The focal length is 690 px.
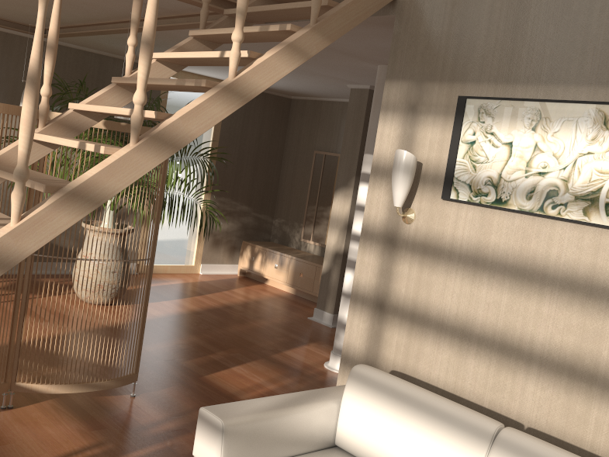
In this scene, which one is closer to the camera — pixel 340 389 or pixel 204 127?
pixel 204 127

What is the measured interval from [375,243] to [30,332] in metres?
3.00

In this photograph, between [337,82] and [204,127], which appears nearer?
[204,127]

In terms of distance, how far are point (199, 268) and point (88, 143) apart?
19.4 ft

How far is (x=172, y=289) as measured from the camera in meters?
7.45

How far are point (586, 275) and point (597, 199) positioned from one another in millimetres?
304

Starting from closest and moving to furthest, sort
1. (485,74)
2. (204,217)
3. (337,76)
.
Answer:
(485,74)
(337,76)
(204,217)

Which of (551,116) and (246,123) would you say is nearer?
(551,116)

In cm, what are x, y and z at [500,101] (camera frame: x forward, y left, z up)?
(304, -87, 56)

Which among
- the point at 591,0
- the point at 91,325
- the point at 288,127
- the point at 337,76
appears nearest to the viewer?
the point at 591,0

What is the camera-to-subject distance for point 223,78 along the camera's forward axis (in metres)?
8.11

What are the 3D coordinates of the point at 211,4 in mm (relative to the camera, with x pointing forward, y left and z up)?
(4057, 557, 1340)

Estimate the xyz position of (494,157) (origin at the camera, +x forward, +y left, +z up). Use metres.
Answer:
(3.05, -0.84, 0.31)

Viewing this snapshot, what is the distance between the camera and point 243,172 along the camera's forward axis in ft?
28.8

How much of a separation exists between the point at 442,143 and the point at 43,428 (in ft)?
8.23

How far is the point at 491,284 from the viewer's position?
10.0 feet

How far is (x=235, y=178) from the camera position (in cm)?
869

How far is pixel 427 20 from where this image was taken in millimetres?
3370

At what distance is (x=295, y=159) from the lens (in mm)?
8985

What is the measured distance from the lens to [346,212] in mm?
6810

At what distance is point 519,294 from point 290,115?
648cm

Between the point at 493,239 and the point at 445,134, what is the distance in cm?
56

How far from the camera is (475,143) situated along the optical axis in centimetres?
313
